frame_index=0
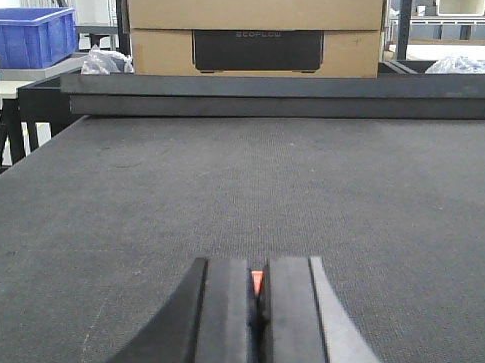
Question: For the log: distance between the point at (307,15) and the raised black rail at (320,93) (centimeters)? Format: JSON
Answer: {"answer_cm": 14.0}

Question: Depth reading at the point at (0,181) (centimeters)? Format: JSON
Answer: {"answer_cm": 64.8}

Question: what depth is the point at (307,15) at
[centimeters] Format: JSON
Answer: {"answer_cm": 86.7}

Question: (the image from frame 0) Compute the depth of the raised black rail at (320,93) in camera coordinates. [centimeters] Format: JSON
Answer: {"answer_cm": 89.2}

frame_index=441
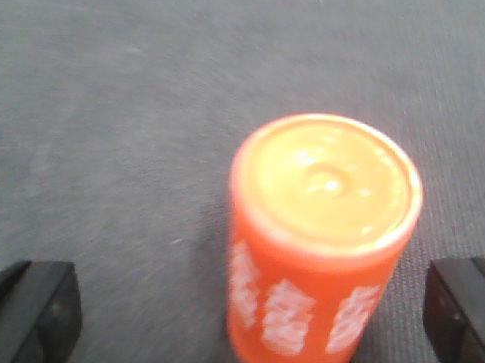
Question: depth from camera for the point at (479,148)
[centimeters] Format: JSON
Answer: {"answer_cm": 23.1}

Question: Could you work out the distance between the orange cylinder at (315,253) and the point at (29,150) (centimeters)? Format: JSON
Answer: {"answer_cm": 15.0}

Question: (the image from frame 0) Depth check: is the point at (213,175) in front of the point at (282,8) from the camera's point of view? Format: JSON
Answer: {"answer": true}

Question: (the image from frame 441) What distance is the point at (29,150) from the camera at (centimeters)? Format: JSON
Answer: {"answer_cm": 21.1}

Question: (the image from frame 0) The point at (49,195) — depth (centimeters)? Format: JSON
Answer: {"answer_cm": 59.6}

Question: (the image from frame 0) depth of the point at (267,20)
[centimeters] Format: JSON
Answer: {"answer_cm": 86.5}

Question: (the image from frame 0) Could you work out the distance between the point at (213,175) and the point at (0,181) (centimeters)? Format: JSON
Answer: {"answer_cm": 27.3}

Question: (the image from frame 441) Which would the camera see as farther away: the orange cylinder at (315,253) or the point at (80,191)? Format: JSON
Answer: {"answer": "point at (80,191)"}

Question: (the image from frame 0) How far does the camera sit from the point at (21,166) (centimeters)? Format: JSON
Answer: {"answer_cm": 70.0}

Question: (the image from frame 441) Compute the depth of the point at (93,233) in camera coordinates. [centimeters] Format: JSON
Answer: {"answer_cm": 18.8}

